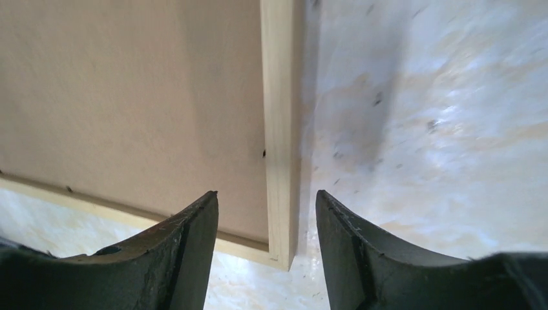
**Need the camera-distance difference: the spot at column 336, row 194 minus the spot at column 497, row 147. A rough figure will do.**
44 mm more distance.

**Check whether the distance from the camera to the spot at column 522, row 183 exceeds 200 mm.**
no

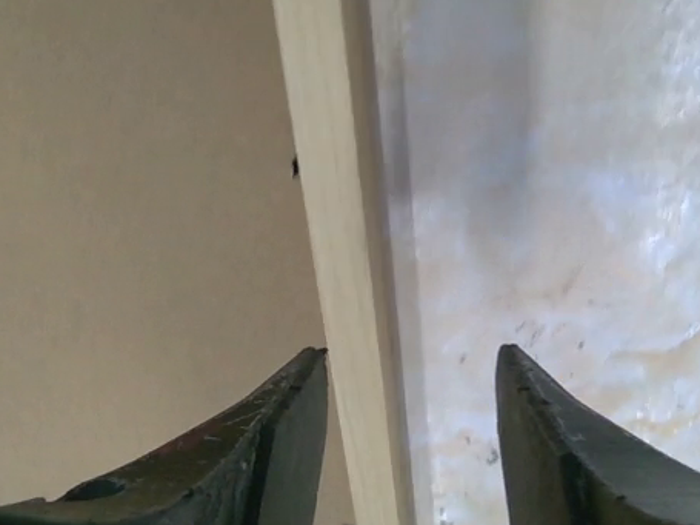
**Need the camera-distance difference: the spot at column 654, row 228 minus the spot at column 313, row 454. A rough figure will do.**
47 mm more distance.

**Check whether the distance from the camera to the spot at column 353, row 108 exceeds 260 mm.**
no

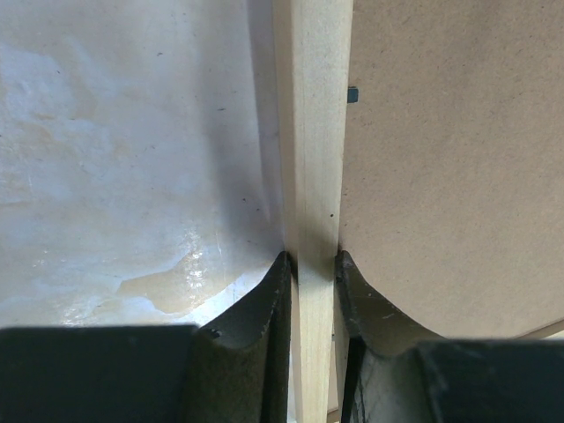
**Need the camera-distance difference: the spot at column 426, row 217 minus the spot at column 135, row 240. A rough figure will do.**
30 mm more distance.

**Check whether the distance from the camera to the spot at column 279, row 237 exceeds 100 mm.**
yes

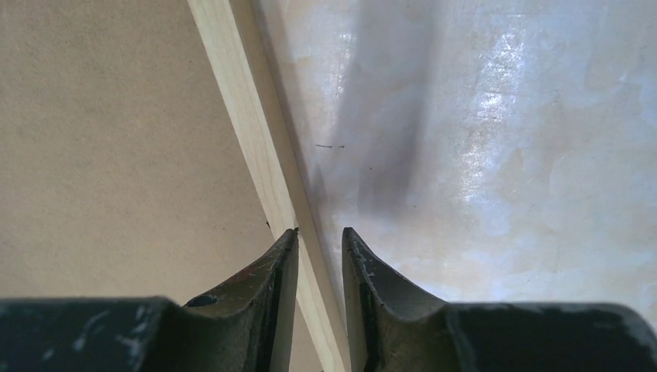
**Need the camera-distance difference: the spot at column 338, row 290 minus the spot at column 503, row 287. A rough figure will do.**
30 mm more distance.

**Check whether the distance from the camera to the spot at column 376, row 310 exceeds 110 mm.**
no

